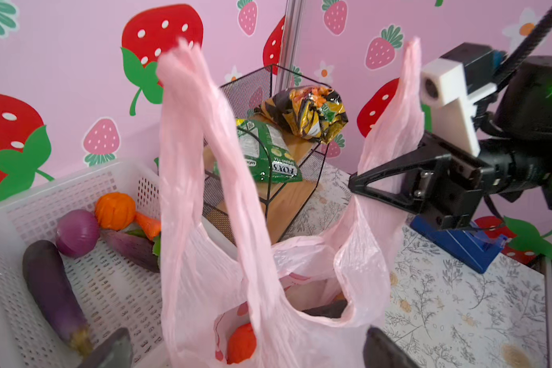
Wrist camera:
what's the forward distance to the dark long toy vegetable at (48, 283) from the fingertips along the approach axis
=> About 22.8cm.
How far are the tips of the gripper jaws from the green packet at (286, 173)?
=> About 32.3cm.
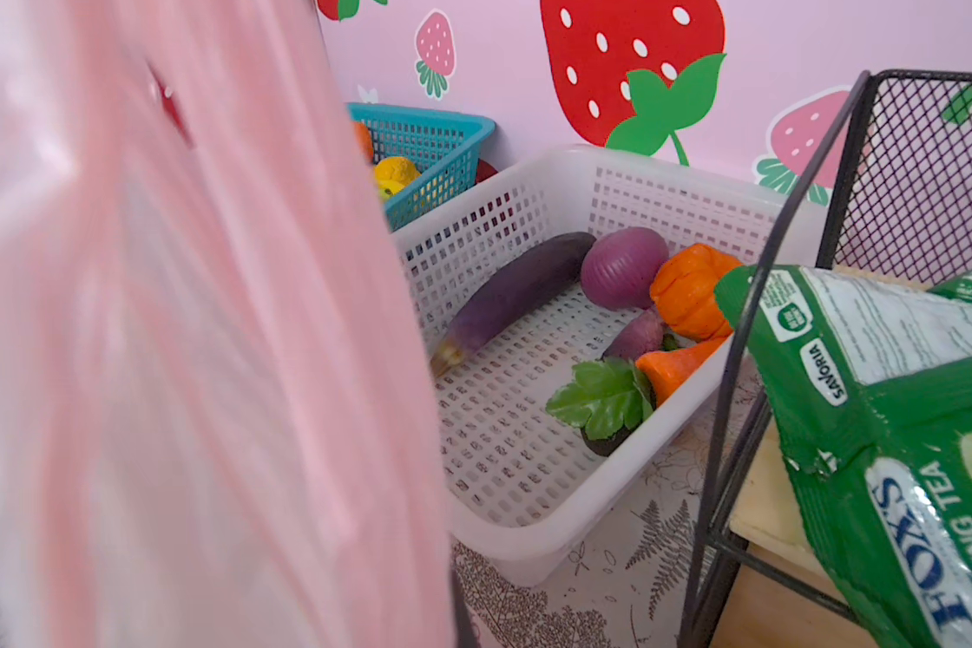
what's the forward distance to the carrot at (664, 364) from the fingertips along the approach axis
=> About 24.1cm.
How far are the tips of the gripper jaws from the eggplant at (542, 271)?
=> About 43.8cm.
